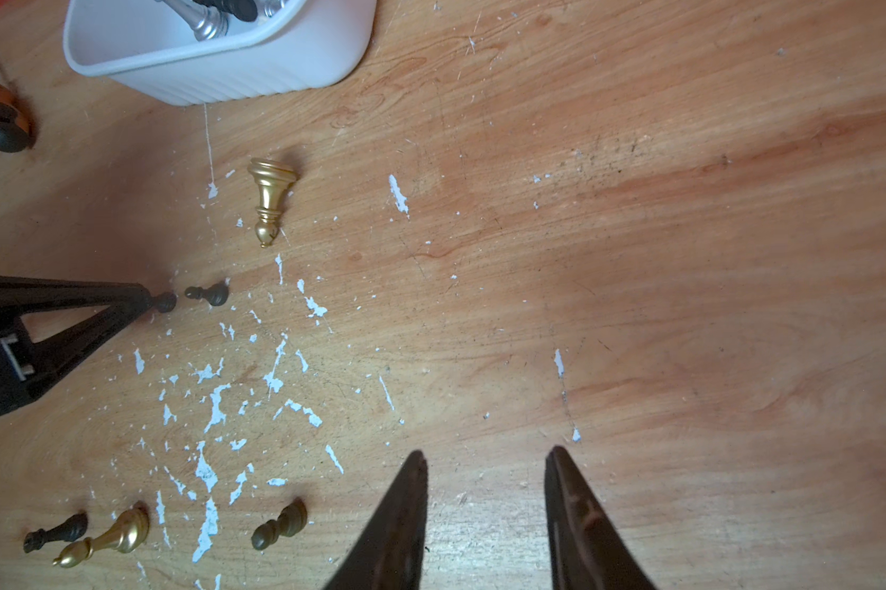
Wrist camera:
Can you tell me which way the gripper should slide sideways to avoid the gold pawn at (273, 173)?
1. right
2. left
1

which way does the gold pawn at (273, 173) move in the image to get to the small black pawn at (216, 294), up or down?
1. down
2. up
1

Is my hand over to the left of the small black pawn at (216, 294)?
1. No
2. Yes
1

